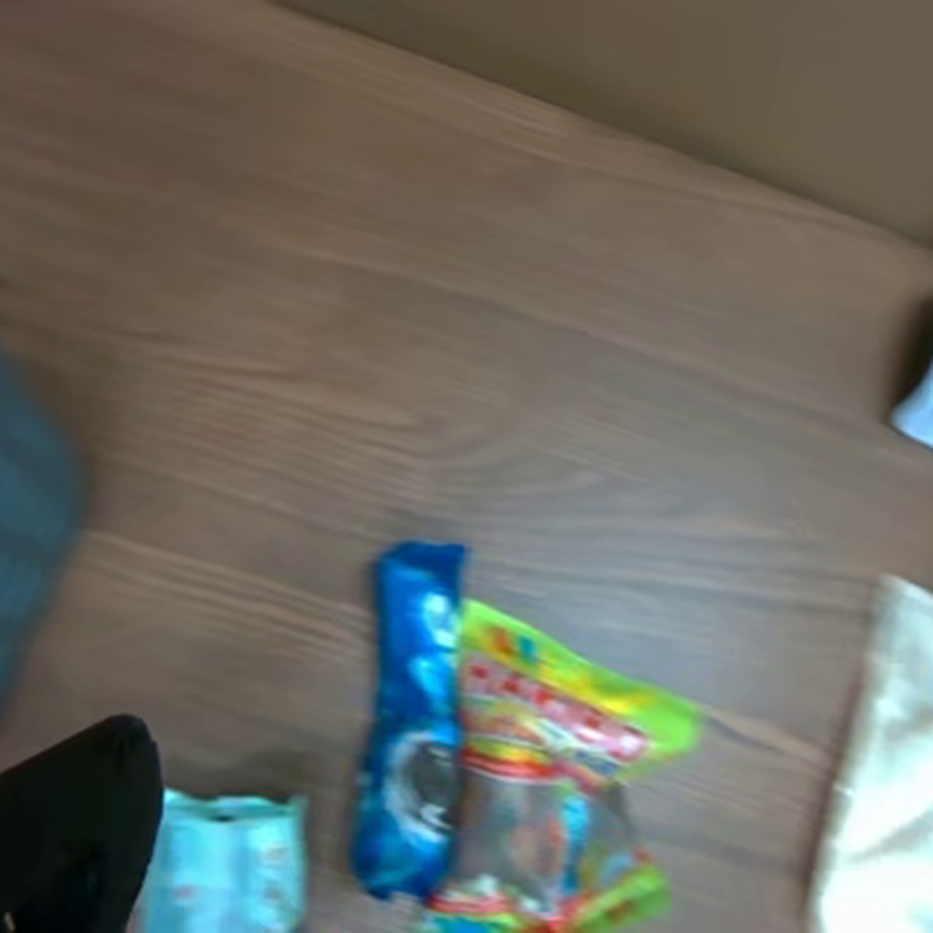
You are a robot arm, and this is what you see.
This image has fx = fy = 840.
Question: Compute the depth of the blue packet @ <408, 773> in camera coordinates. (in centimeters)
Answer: 44.0

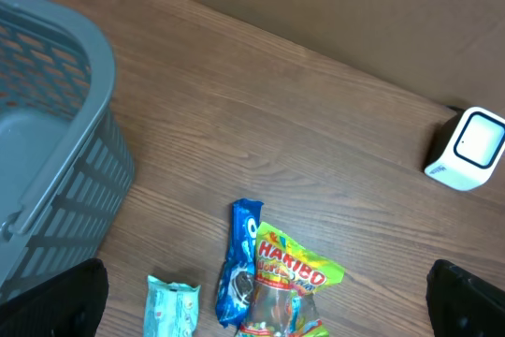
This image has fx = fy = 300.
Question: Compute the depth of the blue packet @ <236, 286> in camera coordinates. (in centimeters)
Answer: 44.1

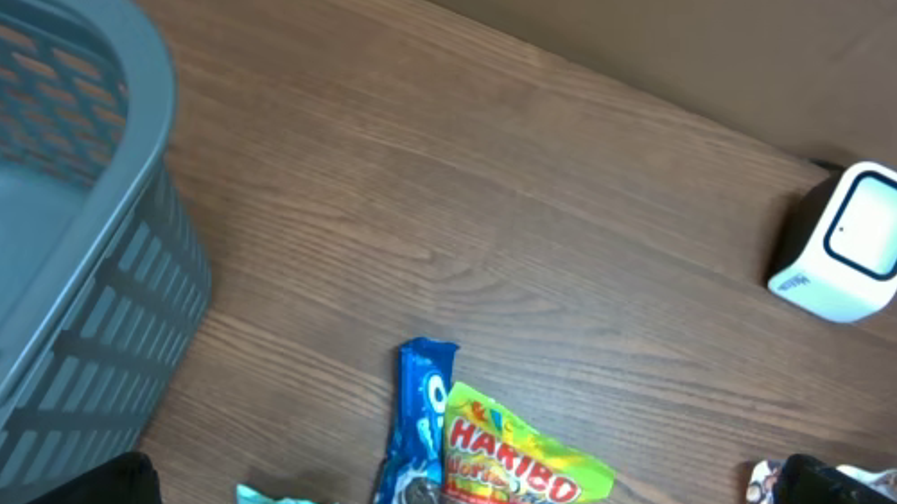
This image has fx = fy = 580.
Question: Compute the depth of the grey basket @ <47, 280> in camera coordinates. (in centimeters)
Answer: 21.9

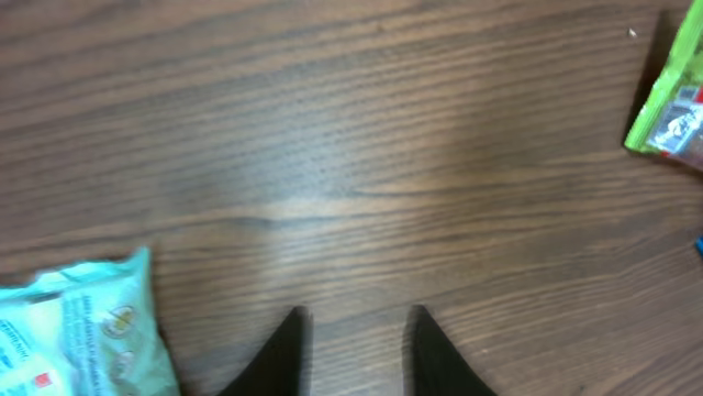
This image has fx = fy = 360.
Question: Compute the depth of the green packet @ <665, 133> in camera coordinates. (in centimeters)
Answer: 26.6

